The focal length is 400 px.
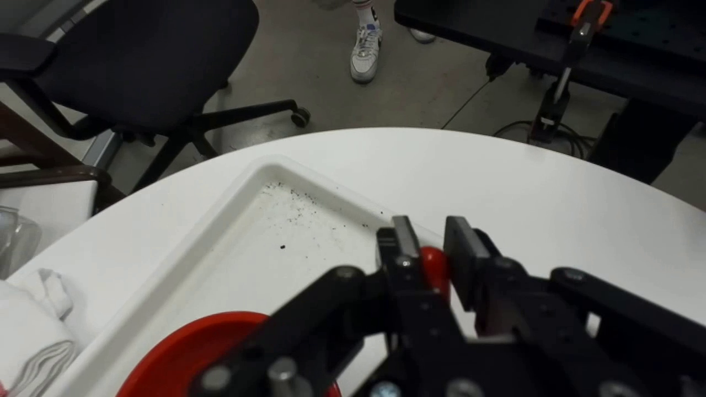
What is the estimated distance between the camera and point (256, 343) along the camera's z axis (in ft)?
0.299

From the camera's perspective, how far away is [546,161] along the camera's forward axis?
1.357 feet

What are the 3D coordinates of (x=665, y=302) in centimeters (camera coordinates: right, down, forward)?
(25.5, 8.5, 32.9)

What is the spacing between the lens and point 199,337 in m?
0.302

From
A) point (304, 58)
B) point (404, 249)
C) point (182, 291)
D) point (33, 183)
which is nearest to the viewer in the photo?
point (404, 249)

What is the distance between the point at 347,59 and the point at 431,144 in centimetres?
129.5

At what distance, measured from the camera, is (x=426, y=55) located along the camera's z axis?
1588 mm

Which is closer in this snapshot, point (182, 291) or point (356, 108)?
point (182, 291)

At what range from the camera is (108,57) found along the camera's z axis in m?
0.921

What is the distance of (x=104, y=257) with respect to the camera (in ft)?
1.334

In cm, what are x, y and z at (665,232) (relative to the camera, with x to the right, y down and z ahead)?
(27.9, 3.0, 36.0)

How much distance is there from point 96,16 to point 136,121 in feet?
1.326

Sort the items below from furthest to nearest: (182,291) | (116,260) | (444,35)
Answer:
(444,35)
(116,260)
(182,291)

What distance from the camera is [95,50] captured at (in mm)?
941

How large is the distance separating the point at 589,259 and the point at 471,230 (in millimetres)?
264

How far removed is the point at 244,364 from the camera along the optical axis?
85 mm

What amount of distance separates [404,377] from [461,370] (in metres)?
0.014

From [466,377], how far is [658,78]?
424mm

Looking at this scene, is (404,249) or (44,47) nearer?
(404,249)

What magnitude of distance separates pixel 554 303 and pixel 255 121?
1.495m

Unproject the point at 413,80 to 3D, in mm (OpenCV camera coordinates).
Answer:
(233, -445, 1526)

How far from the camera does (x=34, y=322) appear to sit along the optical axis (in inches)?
13.50

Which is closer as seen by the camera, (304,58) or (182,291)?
(182,291)
